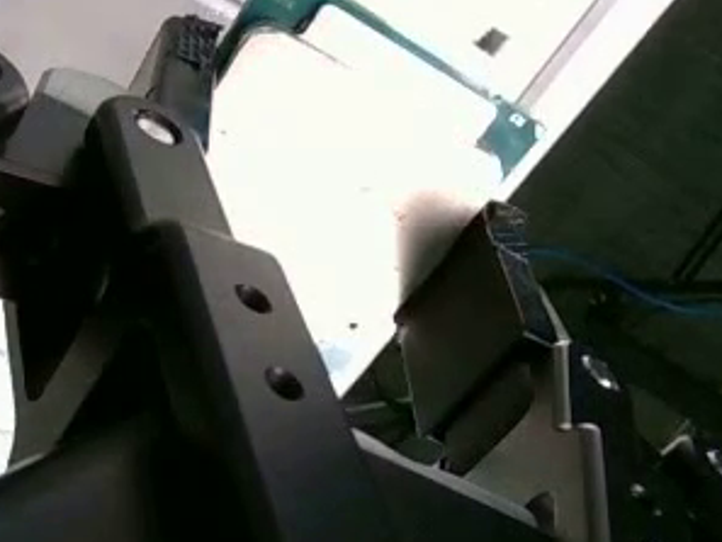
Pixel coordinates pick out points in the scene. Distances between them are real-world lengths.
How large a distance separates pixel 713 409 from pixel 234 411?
153.4 centimetres

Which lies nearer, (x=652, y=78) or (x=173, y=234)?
(x=173, y=234)

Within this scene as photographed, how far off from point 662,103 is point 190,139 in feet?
3.912

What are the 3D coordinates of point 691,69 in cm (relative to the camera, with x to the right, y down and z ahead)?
(38.5, -23.4, 121.3)

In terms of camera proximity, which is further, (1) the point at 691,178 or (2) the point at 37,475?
(1) the point at 691,178

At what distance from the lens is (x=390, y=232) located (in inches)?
6.11

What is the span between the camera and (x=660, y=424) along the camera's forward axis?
147.4 centimetres

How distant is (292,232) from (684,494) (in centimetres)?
6.7

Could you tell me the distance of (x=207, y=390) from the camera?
7.9 cm

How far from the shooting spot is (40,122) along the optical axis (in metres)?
0.117

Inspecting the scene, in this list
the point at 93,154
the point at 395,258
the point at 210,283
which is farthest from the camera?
the point at 395,258

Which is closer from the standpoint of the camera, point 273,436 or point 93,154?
point 273,436

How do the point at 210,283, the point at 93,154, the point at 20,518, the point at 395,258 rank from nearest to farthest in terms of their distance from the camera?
the point at 20,518 → the point at 210,283 → the point at 93,154 → the point at 395,258

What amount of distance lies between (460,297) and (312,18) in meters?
0.048

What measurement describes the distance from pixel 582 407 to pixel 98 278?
0.059m

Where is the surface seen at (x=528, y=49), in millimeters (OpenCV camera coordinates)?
(54, -72, 335)

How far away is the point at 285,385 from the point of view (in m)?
0.086

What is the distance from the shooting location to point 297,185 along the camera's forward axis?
14.8 centimetres

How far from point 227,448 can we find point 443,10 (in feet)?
0.890

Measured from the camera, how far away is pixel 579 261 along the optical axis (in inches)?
52.62

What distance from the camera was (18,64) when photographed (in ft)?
1.025

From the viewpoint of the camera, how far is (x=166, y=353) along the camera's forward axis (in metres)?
0.087

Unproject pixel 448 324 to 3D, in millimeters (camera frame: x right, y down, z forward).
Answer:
(13, 9, 152)
